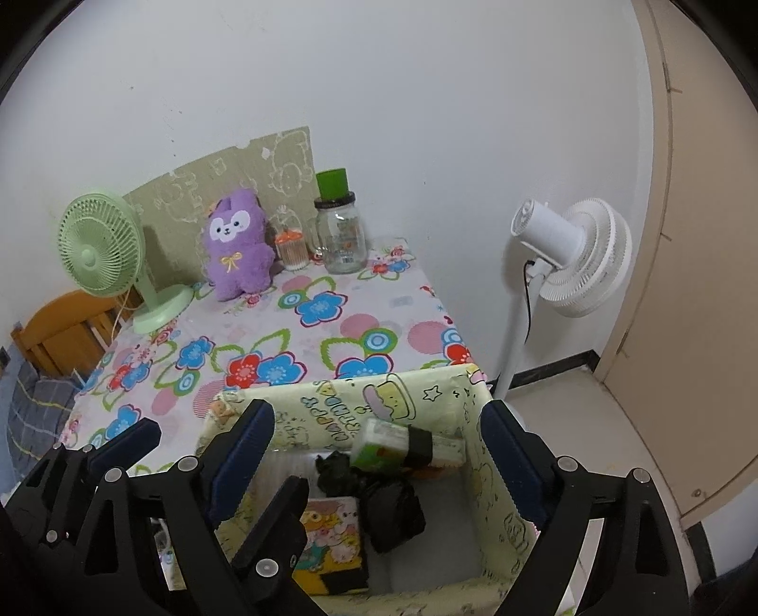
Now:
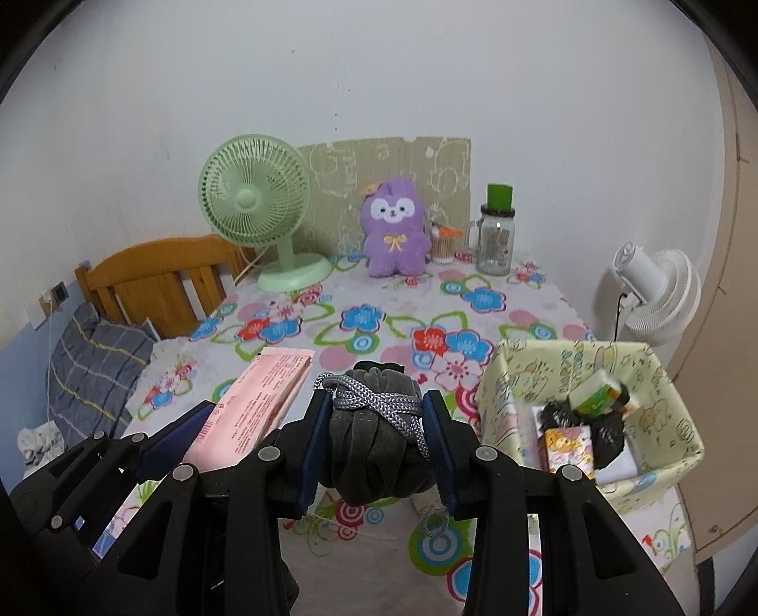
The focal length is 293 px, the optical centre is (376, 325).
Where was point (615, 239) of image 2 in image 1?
[516, 199]
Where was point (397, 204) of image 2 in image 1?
[232, 220]
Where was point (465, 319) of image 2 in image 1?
[287, 339]
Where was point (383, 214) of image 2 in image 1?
[219, 234]
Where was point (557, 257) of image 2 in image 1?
[441, 233]
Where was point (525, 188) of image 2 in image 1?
[387, 163]
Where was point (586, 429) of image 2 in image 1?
[349, 502]
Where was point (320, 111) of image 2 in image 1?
[159, 141]
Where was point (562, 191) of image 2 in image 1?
[432, 157]
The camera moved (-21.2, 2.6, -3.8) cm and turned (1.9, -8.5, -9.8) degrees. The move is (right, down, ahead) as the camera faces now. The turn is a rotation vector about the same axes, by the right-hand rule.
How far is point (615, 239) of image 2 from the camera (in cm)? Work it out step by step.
Match in image 1: (516, 199)
Lens distortion: too large to triangulate
Depth by eye ~ 61.5 cm
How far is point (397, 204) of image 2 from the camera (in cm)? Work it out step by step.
Match in image 1: (232, 220)
Lens distortion: too large to triangulate
Depth by eye ~ 57.5 cm
